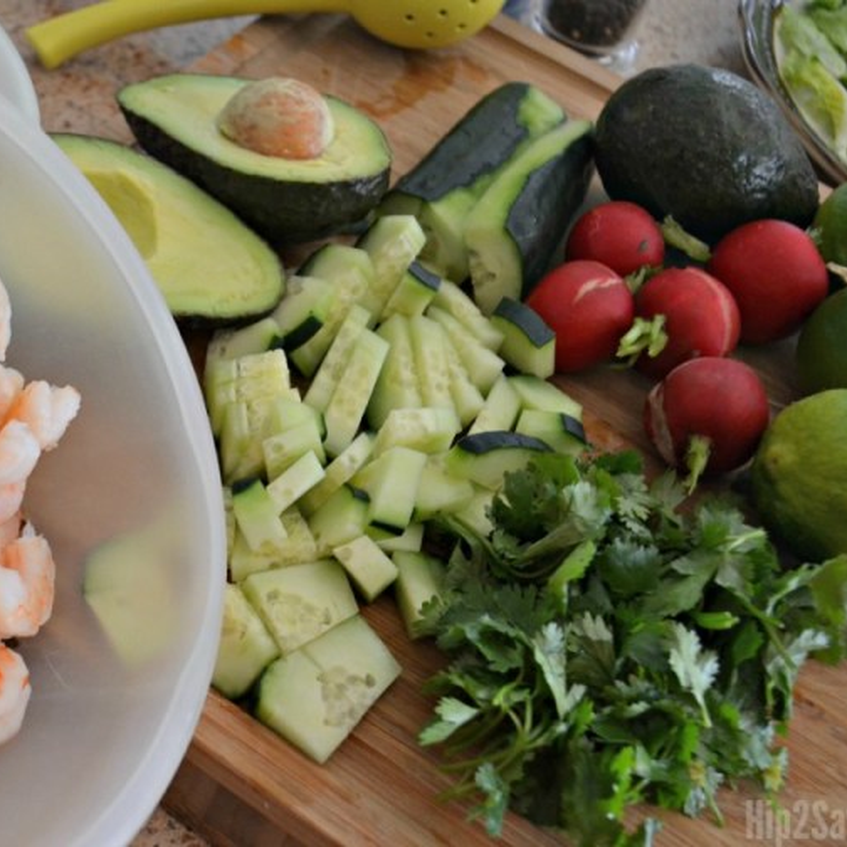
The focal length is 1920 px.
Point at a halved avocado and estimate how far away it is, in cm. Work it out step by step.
Pixel: (251, 172)
Opposite edges: (116, 98), (378, 199)
Span in the image = sqrt((378 - 116)^2 + (199 - 98)^2) = 281 px
Real span: about 9.4 cm
Distance = focal length * real span / span in the image = 1920 * 9.4 / 281 = 64.2 cm
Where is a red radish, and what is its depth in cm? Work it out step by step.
Pixel: (706, 415)
Opposite edges: (656, 447), (760, 382)
Span in the image = sqrt((760 - 656)^2 + (447 - 382)^2) = 123 px
Real span: about 4.0 cm
Distance = focal length * real span / span in the image = 1920 * 4.0 / 123 = 62.4 cm
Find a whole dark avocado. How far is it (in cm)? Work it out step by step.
Pixel: (703, 152)
Opposite edges: (600, 115), (815, 190)
Span in the image = sqrt((815 - 600)^2 + (190 - 115)^2) = 228 px
Real span: about 8.0 cm
Distance = focal length * real span / span in the image = 1920 * 8.0 / 228 = 67.4 cm
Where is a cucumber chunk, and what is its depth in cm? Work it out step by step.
Pixel: (326, 688)
Opposite edges: (276, 731), (380, 641)
Span in the image = sqrt((380 - 276)^2 + (731 - 641)^2) = 138 px
Real span: about 3.9 cm
Distance = focal length * real span / span in the image = 1920 * 3.9 / 138 = 54.3 cm
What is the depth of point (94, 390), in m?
0.530
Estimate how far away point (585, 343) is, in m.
0.643
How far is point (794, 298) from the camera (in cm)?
65.8
